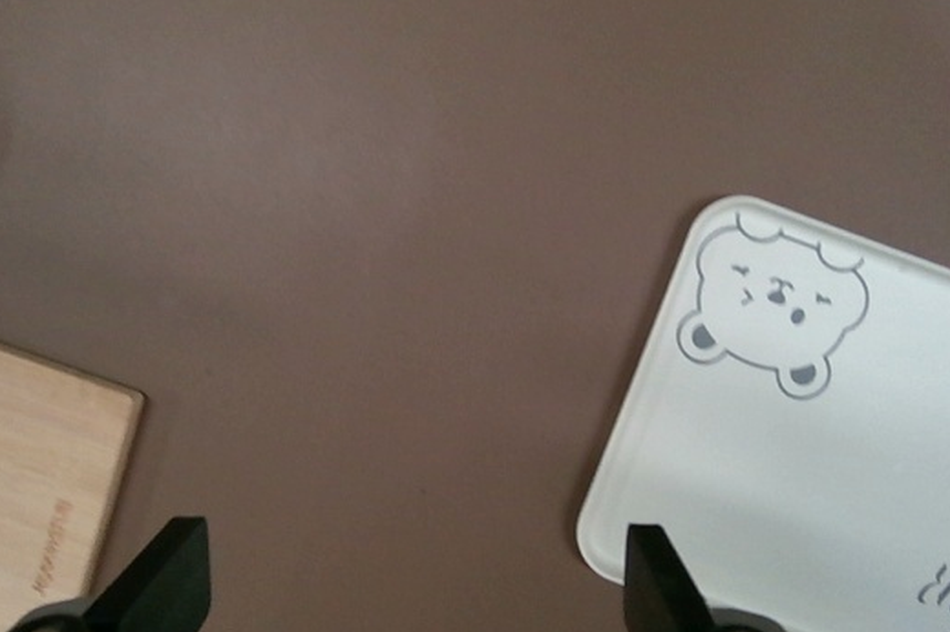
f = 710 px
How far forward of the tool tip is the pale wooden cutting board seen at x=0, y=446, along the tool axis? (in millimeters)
310 mm more.

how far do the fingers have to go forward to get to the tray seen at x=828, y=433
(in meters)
The tray seen at x=828, y=433 is 0.296 m ahead.

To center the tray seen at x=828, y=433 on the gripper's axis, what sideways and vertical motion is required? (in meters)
Go 0.251 m right and 0.056 m down.

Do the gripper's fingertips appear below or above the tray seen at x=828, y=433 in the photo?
The gripper's fingertips appear below the tray seen at x=828, y=433 in the photo.

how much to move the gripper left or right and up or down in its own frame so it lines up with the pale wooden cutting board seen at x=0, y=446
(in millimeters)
Shift 305 mm left and 69 mm down.

